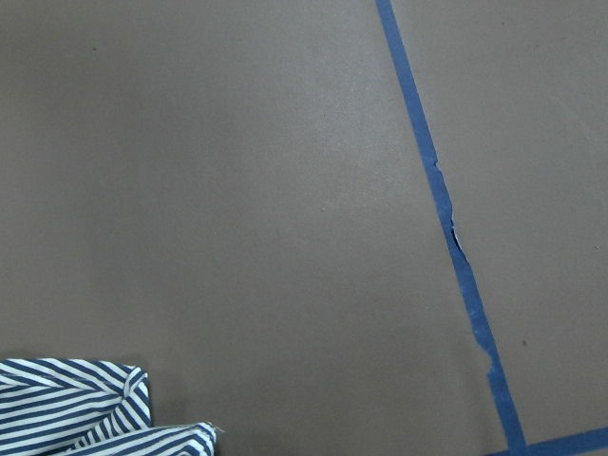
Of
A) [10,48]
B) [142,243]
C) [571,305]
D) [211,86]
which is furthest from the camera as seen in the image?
[10,48]

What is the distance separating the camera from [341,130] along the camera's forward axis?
0.298 m

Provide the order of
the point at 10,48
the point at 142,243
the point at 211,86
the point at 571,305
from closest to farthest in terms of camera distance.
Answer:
1. the point at 571,305
2. the point at 142,243
3. the point at 211,86
4. the point at 10,48

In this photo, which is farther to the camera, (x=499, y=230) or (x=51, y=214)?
(x=51, y=214)

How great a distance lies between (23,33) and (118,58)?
0.083 metres

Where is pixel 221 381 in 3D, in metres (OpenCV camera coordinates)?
(-0.050, 0.093, 0.263)

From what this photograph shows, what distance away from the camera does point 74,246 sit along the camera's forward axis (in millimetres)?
291

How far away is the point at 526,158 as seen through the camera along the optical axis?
28.4 centimetres

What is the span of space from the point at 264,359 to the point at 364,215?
0.358 feet

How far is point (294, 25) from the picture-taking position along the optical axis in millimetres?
321

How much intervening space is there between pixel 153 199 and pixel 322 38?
0.543ft

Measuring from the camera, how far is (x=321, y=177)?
29.1cm

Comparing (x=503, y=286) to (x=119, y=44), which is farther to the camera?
(x=119, y=44)

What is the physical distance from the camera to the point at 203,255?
283 millimetres

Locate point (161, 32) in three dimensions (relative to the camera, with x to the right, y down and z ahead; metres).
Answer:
(-0.107, -0.145, 0.328)

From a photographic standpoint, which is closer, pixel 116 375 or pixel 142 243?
pixel 116 375

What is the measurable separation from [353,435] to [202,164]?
19.5cm

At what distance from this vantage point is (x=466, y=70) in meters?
0.302

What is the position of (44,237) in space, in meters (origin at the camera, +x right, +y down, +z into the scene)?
(-0.175, 0.007, 0.294)

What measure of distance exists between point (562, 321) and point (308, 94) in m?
0.216

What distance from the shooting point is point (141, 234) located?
290 mm

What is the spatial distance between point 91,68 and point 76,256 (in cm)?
14.1

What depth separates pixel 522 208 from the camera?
276 mm
